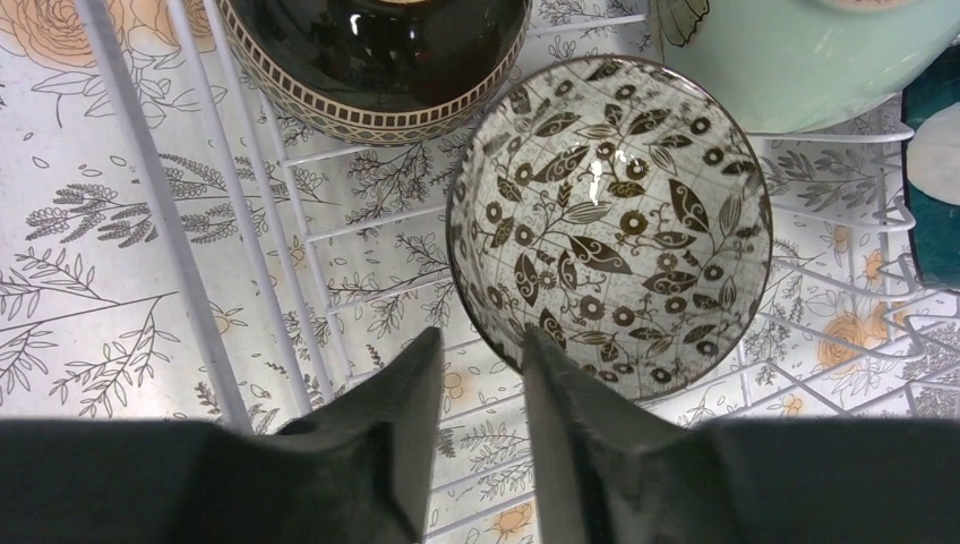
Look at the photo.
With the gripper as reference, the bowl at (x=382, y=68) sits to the left.
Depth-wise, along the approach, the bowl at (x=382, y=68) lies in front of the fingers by 6 centimetres.
